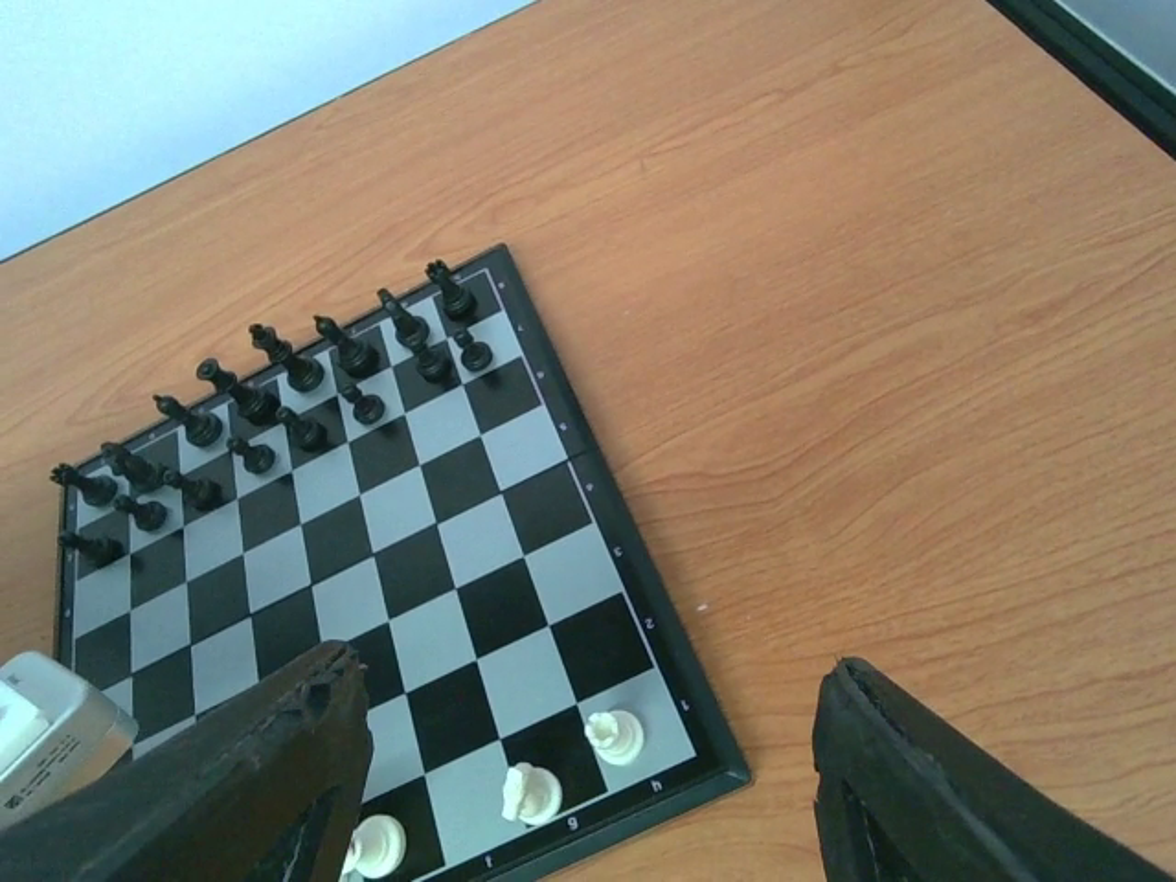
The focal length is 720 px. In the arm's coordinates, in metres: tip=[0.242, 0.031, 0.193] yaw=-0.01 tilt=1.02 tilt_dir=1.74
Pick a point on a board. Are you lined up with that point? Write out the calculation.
Board: at (460, 541)
Where the gripper would land if lowered straight down: (742, 774)
Gap right in the image: about -0.110 m
Gap up in the image: about 0.093 m
Image right, in the arm's axes = (cos(yaw), sin(yaw)) = (cos(-0.01), sin(-0.01)) = (1.000, -0.010)
Image up, in the arm's axes = (-sin(yaw), cos(yaw)) = (0.010, 1.000)
Move = gap right * image right + gap up * image up = -0.110 * (1.000, -0.010) + 0.093 * (0.010, 1.000) = (-0.109, 0.094) m
New position = tip + move = (0.242, 0.031) + (-0.109, 0.094) = (0.133, 0.125) m
Length of the move = sqrt((-0.109)^2 + 0.094^2) = 0.144 m
Lined up (within 0.02 m)? 0.144 >= 0.02, so no
